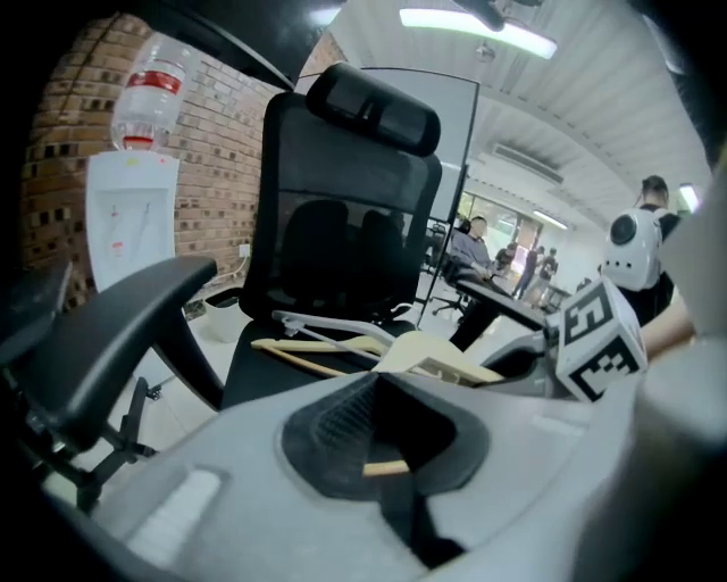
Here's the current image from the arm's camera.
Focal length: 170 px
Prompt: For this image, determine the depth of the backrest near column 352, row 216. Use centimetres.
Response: approximately 37.6cm

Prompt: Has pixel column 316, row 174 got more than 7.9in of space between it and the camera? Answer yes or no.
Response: yes

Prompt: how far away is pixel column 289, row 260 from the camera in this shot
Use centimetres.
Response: approximately 34.2cm

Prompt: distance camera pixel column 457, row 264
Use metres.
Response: approximately 1.566m

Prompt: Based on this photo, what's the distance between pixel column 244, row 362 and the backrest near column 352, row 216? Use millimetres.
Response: approximately 362mm

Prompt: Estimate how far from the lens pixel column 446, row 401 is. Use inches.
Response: approximately 2.5in

